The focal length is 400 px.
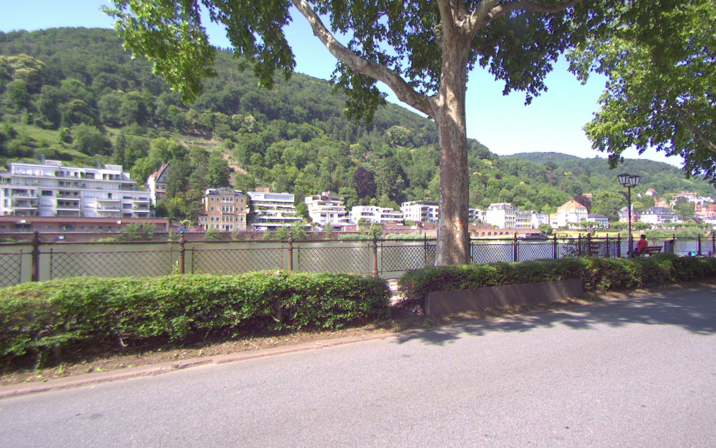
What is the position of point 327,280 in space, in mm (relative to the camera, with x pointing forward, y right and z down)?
(5983, -450, 821)

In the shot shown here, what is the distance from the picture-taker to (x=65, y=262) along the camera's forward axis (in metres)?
7.87

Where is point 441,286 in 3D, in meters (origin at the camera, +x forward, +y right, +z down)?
(7.10, 1.51, 1.08)

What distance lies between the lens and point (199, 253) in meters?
9.01

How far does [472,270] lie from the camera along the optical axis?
752cm

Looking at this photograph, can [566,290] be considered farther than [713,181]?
No

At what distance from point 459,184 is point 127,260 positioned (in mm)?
7391

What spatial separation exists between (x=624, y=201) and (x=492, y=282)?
42.8ft

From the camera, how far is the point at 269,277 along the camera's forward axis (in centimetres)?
554

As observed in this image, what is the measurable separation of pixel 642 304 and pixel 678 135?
29355mm

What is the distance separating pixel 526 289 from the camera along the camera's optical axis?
8.25 m

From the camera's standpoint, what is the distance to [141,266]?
27.7ft

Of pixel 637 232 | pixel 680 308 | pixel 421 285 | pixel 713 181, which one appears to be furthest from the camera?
pixel 713 181

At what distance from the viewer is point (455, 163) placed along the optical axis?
927 centimetres

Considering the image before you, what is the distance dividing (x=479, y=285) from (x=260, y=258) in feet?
17.2

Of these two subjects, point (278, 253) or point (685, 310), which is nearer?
point (685, 310)

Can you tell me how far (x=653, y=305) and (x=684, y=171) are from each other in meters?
33.6

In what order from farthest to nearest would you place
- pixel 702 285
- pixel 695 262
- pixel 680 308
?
pixel 695 262, pixel 702 285, pixel 680 308

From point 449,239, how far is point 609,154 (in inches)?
971

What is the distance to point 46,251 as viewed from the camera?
7576 mm

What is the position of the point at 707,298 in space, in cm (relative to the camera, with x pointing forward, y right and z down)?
(863, 772, 158)

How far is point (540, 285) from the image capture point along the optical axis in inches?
333

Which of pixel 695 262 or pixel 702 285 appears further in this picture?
pixel 695 262
